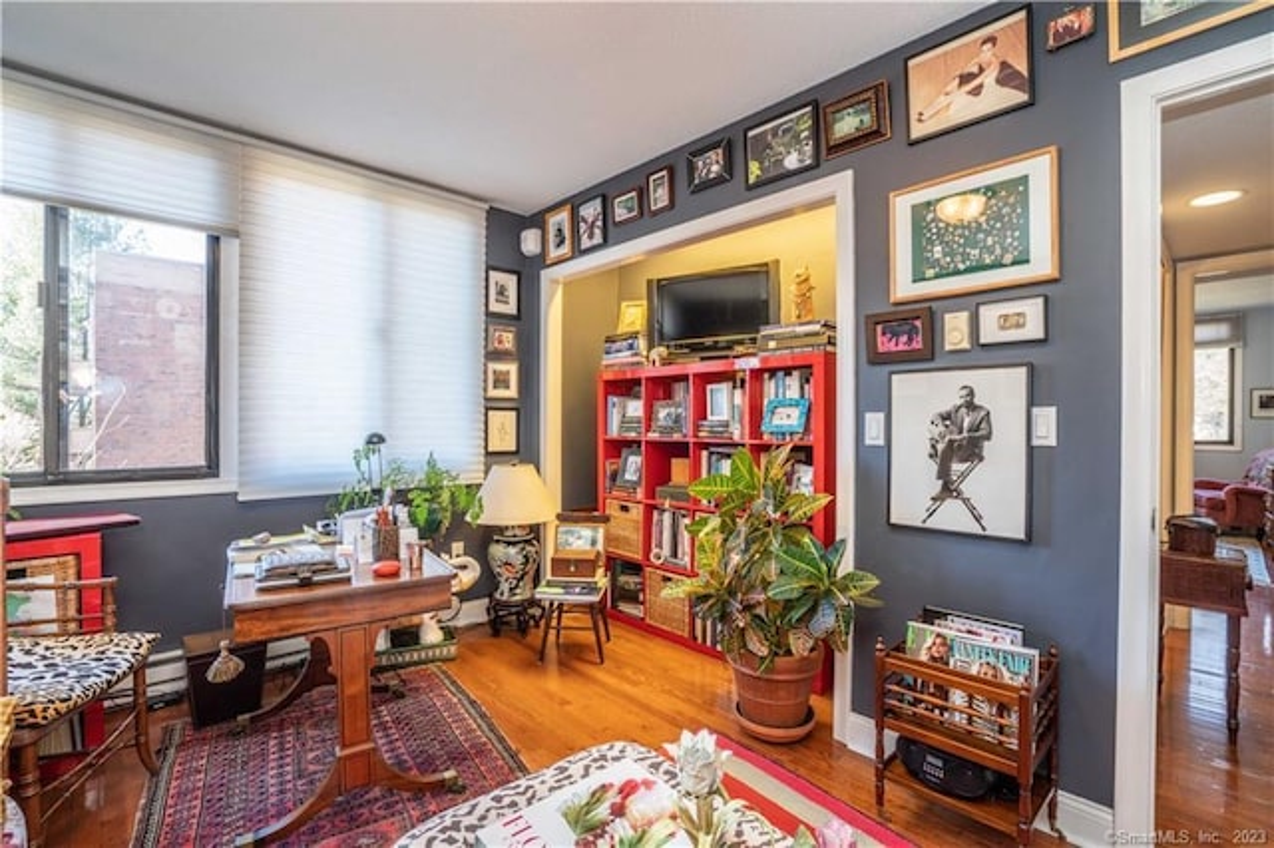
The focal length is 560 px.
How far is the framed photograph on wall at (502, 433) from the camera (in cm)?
381.4
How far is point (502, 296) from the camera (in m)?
3.805
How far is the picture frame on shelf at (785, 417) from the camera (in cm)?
286.5
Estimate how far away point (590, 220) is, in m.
3.457
